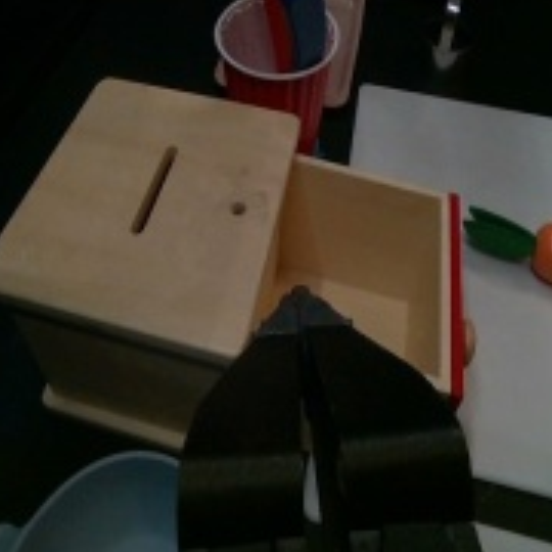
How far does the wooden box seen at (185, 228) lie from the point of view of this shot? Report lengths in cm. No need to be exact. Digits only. 27
